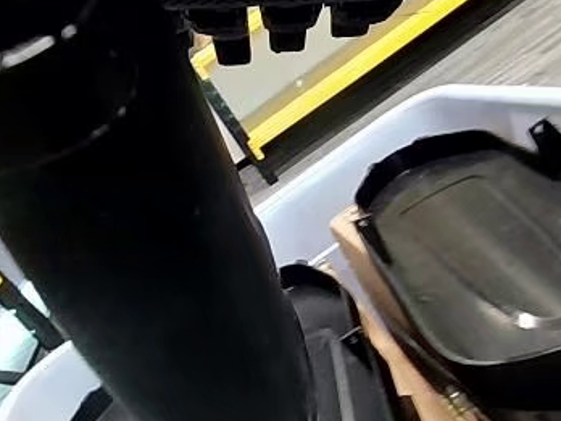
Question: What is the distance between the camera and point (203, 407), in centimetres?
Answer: around 7.9 cm

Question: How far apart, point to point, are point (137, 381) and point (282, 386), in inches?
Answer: around 0.9 in

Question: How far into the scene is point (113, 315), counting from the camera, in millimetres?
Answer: around 67 mm

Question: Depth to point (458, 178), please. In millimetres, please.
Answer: around 366 mm

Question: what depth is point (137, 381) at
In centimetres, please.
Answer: around 7.5 cm

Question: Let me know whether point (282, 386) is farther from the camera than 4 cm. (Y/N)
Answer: Y

